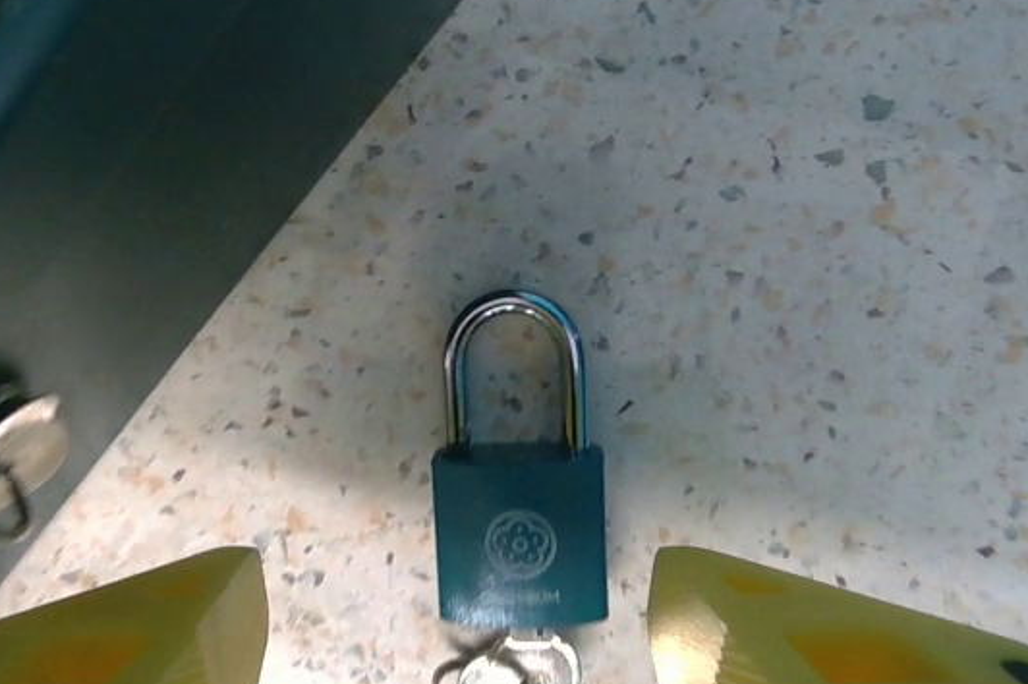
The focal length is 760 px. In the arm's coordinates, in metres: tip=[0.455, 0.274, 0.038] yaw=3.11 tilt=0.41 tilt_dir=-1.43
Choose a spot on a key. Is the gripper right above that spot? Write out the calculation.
Key: pixel (536, 675)
Going straight down, the gripper lands at: (463, 543)
Offset right in the image ≈ 0.010 m
Offset up in the image ≈ -0.025 m
Image right, in the arm's axes = (cos(yaw), sin(yaw)) = (cos(3.11), sin(3.11)) = (-1.000, 0.032)
Image up, in the arm's axes = (-sin(yaw), cos(yaw)) = (-0.032, -1.000)
Move = offset right · image right + offset up · image up = 0.010 · (-1.000, 0.032) + (-0.025) · (-0.032, -1.000) = (-0.009, 0.025) m
New position = tip + move = (0.455, 0.274) + (-0.009, 0.025) = (0.446, 0.299) m
Length of the move = √((-0.009)² + 0.025²) = 0.027 m
Lined up (within 0.02 m)? 0.027 ≥ 0.02, so no
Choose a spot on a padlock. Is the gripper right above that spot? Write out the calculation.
Padlock: pixel (520, 513)
Going straight down, the gripper lands at: (463, 543)
Offset right in the image ≈ 0.008 m
Offset up in the image ≈ 0.005 m
Image right, in the arm's axes = (cos(yaw), sin(yaw)) = (cos(3.11), sin(3.11)) = (-1.000, 0.032)
Image up, in the arm's axes = (-sin(yaw), cos(yaw)) = (-0.032, -1.000)
Move = offset right · image right + offset up · image up = 0.008 · (-1.000, 0.032) + 0.005 · (-0.032, -1.000) = (-0.008, -0.005) m
New position = tip + move = (0.455, 0.274) + (-0.008, -0.005) = (0.447, 0.269) m
Length of the move = √((-0.008)² + (-0.005)²) = 0.009 m
Lined up (within 0.02 m)? 0.009 < 0.02, so yes
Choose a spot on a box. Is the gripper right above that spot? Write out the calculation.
Box: pixel (172, 84)
Going straight down, the gripper lands at: (463, 543)
Offset right in the image ≈ -0.019 m
Offset up in the image ≈ 0.053 m
Image right, in the arm's axes = (cos(yaw), sin(yaw)) = (cos(3.11), sin(3.11)) = (-1.000, 0.032)
Image up, in the arm's axes = (-sin(yaw), cos(yaw)) = (-0.032, -1.000)
Move = offset right · image right + offset up · image up = -0.019 · (-1.000, 0.032) + 0.053 · (-0.032, -1.000) = (0.017, -0.054) m
New position = tip + move = (0.455, 0.274) + (0.017, -0.054) = (0.472, 0.220) m
Length of the move = √(0.017² + (-0.054)²) = 0.057 m
Lined up (within 0.02 m)? 0.057 ≥ 0.02, so no
